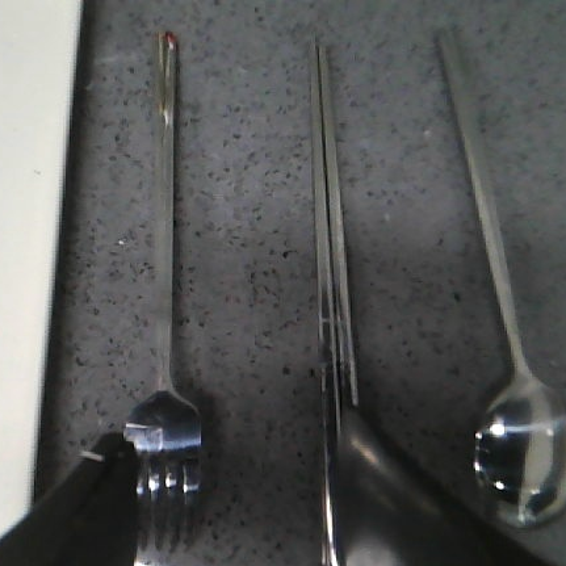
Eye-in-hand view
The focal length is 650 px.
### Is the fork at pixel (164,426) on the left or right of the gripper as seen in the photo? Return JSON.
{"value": "left"}

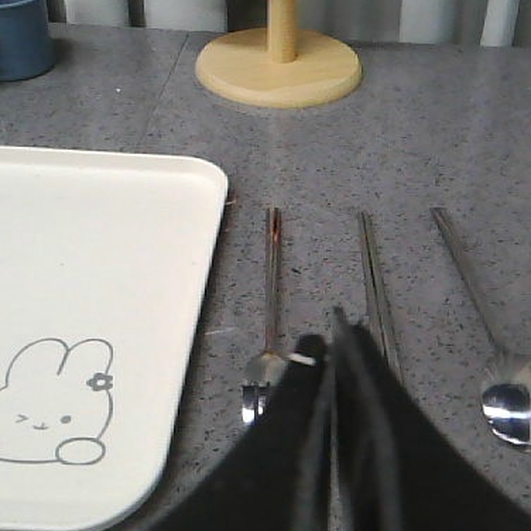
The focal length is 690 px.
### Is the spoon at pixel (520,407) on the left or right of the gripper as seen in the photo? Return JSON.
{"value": "right"}

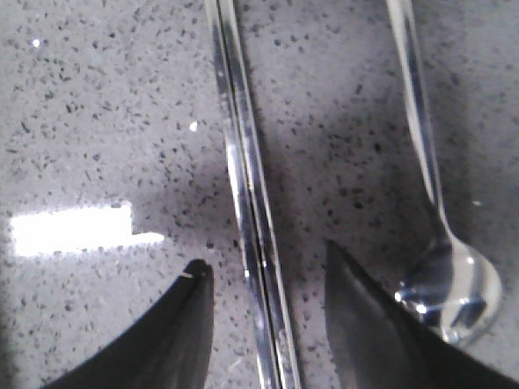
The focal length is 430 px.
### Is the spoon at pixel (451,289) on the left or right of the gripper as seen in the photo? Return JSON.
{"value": "right"}

